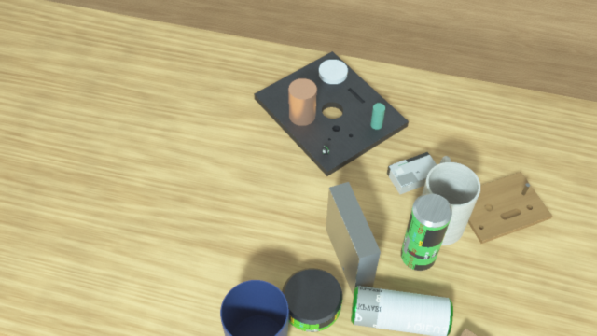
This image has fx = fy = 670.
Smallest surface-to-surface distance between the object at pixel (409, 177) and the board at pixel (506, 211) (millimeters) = 38
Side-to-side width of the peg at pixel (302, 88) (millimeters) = 45
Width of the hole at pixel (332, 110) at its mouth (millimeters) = 37
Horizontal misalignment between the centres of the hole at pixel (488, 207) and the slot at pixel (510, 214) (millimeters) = 34
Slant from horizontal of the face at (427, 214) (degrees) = 0
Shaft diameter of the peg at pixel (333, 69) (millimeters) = 51
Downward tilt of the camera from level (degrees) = 54
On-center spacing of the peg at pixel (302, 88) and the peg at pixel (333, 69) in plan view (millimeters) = 112
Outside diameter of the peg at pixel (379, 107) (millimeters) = 20
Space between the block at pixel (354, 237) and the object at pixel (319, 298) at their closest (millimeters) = 18
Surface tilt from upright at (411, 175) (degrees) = 90
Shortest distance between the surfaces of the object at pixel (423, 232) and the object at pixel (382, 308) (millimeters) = 51
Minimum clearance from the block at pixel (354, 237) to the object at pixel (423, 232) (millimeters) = 59
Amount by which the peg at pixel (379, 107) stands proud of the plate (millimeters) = 44
